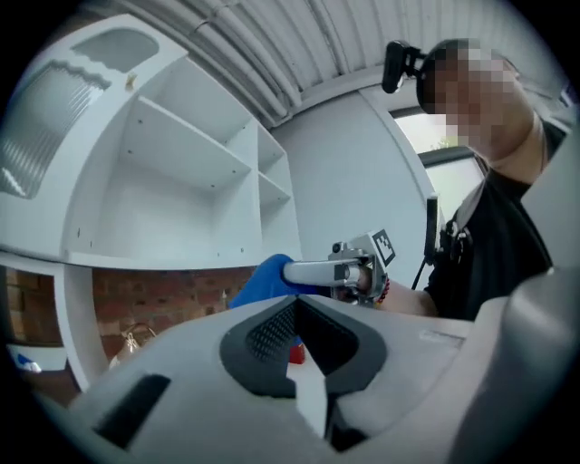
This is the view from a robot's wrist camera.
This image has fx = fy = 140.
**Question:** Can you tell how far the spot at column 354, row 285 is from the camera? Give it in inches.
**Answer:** 7.1 in

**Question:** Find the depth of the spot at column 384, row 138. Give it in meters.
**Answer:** 0.808 m

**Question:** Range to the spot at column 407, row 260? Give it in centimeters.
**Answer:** 67.1 cm

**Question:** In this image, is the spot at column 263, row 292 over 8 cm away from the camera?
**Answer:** yes

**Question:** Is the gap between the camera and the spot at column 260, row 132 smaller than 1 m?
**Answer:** yes

